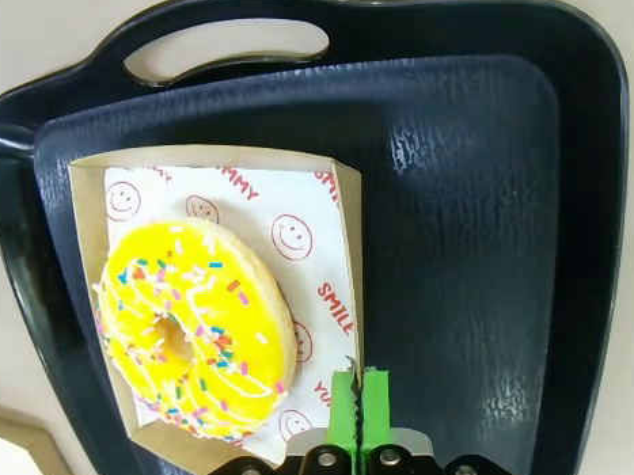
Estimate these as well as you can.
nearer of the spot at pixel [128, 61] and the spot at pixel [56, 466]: the spot at pixel [128, 61]
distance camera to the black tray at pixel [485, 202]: 186 millimeters
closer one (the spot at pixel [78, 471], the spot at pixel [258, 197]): the spot at pixel [258, 197]
